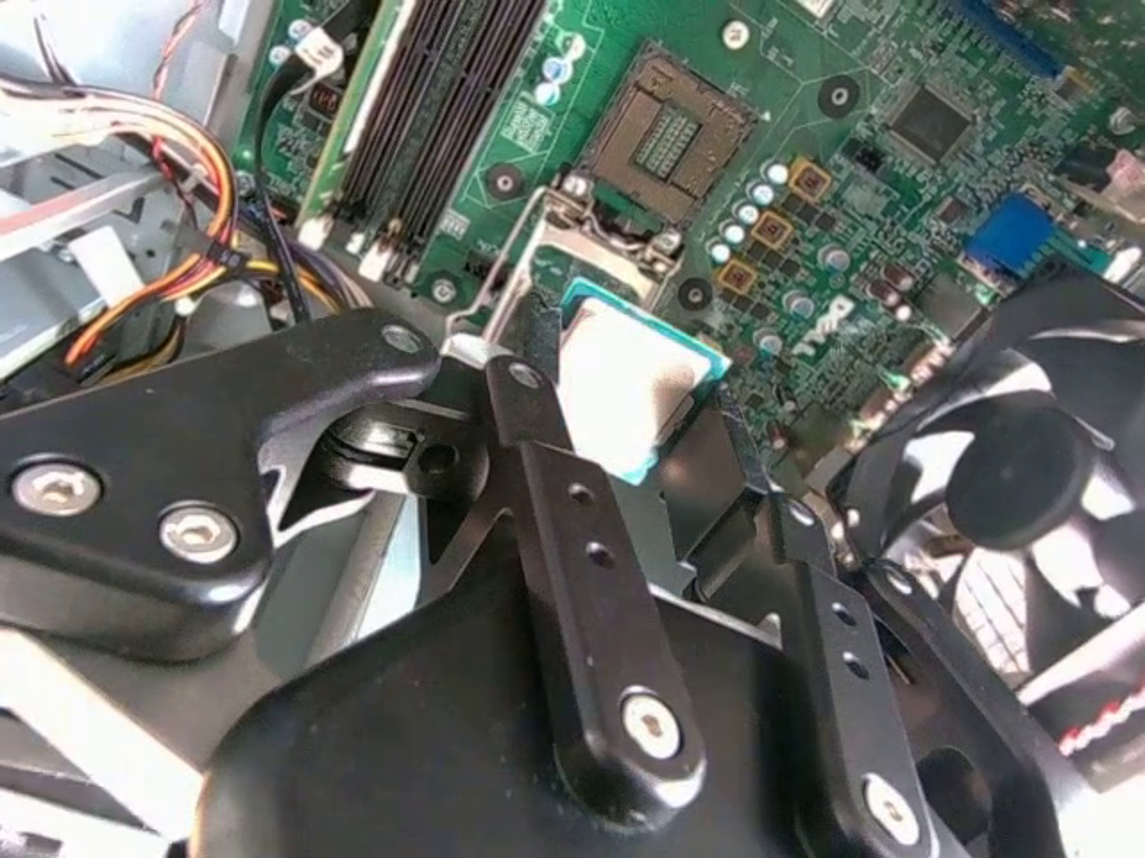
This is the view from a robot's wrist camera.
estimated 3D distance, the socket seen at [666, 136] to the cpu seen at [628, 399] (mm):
110
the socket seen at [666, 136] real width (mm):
41
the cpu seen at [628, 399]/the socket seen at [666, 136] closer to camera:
cpu
